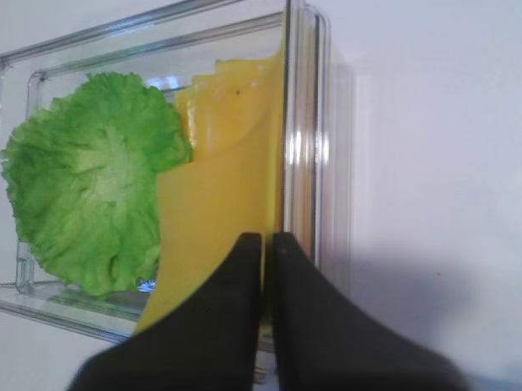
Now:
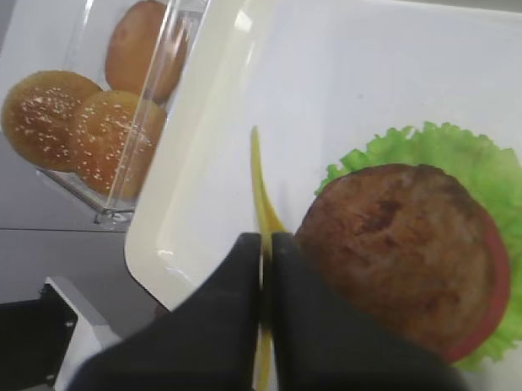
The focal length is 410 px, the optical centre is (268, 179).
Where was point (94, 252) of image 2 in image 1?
out of view
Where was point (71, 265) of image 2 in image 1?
out of view
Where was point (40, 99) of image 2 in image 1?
out of view
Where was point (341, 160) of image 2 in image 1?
out of view
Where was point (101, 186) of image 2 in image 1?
out of view
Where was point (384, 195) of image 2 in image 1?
out of view
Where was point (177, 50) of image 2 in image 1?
out of view
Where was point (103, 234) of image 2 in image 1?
out of view
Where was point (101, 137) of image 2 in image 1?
out of view
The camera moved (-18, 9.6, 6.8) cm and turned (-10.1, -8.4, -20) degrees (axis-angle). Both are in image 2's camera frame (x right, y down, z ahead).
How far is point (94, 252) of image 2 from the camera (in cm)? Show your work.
In image 1: out of view, so can't triangulate
Estimated depth: about 122.9 cm
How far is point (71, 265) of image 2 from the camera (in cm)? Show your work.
In image 1: out of view, so can't triangulate
Estimated depth: about 118.7 cm
